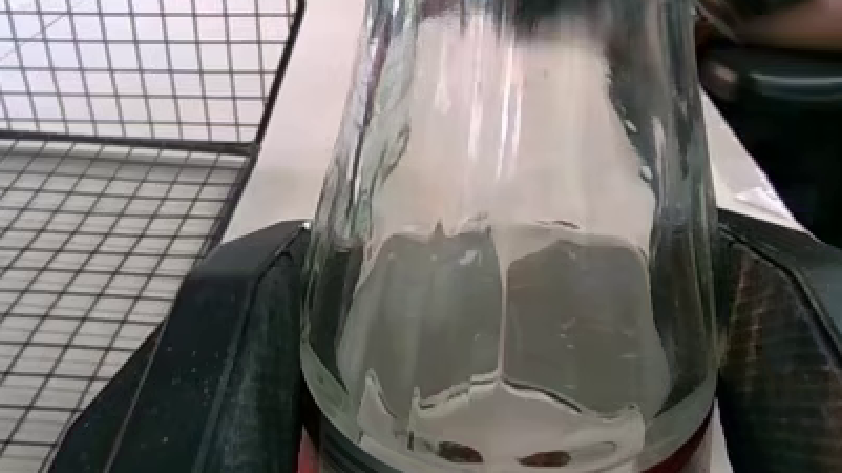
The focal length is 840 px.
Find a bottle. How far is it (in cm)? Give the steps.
Location: (498, 131)
Opposite edges: (330, 172), (709, 195)
Apparent size = sqrt((709 - 330)**2 + (195 - 172)**2) = 380 px
Actual size ~ 3.7 cm
Distance = focal length * actual size / apparent size = 840 * 3.7 / 380 = 8.2 cm
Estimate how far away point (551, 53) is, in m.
0.076
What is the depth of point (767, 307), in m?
0.076
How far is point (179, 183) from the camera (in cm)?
32.8
